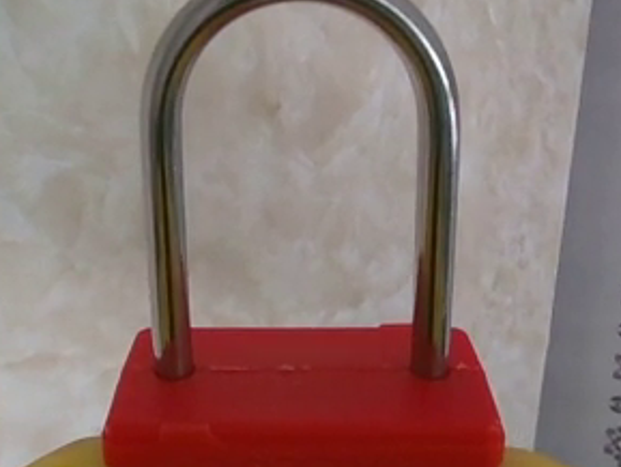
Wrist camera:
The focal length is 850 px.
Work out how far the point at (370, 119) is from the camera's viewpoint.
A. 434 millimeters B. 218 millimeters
A

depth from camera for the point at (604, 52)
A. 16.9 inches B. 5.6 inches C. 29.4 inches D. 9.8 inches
C

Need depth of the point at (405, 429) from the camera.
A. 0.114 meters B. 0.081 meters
B

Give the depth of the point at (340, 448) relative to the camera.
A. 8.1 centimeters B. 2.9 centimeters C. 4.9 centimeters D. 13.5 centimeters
A

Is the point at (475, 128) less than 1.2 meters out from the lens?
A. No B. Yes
B

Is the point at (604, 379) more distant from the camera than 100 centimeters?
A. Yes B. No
B

